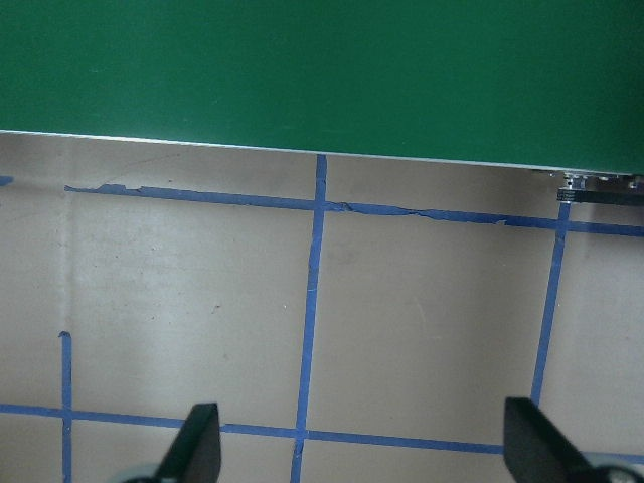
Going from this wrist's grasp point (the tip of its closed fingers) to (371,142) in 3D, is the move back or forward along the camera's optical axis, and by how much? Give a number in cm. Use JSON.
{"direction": "forward", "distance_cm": 21.7}

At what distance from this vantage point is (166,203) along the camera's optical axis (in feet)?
1.506

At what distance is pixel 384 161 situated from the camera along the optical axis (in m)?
0.451

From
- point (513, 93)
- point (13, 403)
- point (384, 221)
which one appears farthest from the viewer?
point (13, 403)

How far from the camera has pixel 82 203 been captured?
0.460 meters

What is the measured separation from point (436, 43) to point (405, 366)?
0.999 feet

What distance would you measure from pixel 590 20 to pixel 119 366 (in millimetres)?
532

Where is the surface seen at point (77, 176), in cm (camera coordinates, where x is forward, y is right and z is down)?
(45.6, -24.0, -6.3)

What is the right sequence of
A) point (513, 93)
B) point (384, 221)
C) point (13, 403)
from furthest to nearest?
point (13, 403) → point (384, 221) → point (513, 93)

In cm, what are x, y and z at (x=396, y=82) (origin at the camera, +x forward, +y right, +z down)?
(37.3, 5.8, -12.7)

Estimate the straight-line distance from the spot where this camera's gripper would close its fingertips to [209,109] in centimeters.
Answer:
29.1

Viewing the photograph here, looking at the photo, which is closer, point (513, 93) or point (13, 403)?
point (513, 93)

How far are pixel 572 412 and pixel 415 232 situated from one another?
251 mm

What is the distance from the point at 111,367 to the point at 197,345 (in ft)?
0.308

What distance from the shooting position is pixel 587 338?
1.549 feet

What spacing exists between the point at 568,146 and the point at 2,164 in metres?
0.517

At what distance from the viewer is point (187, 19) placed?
0.371 m

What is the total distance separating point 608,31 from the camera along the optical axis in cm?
36.7

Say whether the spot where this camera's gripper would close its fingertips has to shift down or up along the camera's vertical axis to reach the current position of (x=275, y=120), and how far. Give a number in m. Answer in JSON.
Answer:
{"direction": "up", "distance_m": 0.155}

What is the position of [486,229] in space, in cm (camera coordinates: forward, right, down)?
(45.8, 15.9, -1.1)

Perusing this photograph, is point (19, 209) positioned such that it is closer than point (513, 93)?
No

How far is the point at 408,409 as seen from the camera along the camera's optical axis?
0.485 m

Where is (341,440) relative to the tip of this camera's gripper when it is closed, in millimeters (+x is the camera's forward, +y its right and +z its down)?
(330, 7, 151)

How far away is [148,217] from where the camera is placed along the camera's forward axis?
46.1 centimetres

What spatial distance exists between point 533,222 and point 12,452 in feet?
1.945

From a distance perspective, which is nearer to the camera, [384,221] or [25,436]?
[384,221]

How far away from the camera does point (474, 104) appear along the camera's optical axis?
0.374 metres
